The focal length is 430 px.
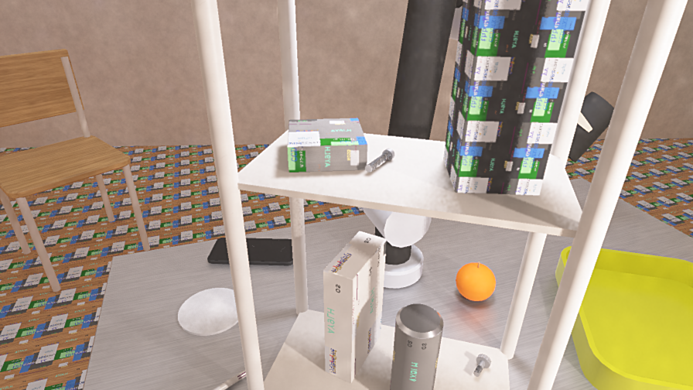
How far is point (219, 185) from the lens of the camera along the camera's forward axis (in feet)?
1.305

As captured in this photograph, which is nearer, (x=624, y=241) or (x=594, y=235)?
(x=594, y=235)

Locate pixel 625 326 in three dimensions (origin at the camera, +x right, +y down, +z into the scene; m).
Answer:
(0.427, 0.202, 0.661)

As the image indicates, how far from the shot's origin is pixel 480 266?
701 millimetres

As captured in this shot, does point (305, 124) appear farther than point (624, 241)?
No

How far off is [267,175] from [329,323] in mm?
220

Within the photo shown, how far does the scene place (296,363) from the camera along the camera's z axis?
0.591m

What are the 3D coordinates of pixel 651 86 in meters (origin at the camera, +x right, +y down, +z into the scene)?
(0.191, -0.068, 0.270)

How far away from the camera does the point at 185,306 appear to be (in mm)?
691

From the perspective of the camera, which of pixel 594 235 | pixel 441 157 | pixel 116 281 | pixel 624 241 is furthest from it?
pixel 624 241

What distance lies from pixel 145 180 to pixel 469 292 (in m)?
2.432

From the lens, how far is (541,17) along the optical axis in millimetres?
316

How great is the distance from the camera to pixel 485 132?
0.360m

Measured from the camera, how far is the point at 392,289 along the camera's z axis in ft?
2.415

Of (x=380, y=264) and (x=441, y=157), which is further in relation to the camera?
(x=380, y=264)

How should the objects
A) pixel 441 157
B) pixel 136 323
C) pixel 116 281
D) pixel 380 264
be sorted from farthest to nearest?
pixel 116 281 > pixel 136 323 > pixel 380 264 > pixel 441 157

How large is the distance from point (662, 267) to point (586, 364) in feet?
1.002

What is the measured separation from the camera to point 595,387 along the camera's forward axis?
56.9cm

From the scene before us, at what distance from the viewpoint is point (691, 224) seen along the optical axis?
7.398 ft

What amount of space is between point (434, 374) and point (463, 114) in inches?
12.30

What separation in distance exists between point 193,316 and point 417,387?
0.363 metres

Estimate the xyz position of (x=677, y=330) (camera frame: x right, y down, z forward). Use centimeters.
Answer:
(50.2, 20.6, 65.5)

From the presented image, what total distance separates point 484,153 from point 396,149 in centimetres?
12.6
